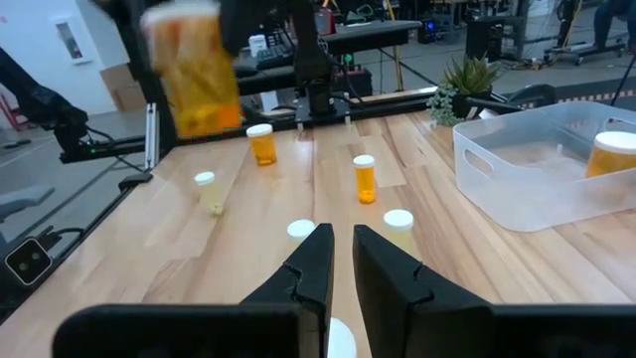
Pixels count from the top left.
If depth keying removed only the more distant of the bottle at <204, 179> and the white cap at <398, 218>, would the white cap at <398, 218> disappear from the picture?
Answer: No
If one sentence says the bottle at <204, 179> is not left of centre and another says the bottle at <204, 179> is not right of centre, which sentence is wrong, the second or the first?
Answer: The first
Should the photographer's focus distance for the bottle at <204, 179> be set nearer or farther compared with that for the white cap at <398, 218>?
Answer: Farther
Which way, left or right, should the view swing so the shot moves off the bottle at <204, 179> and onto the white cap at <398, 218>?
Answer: Right
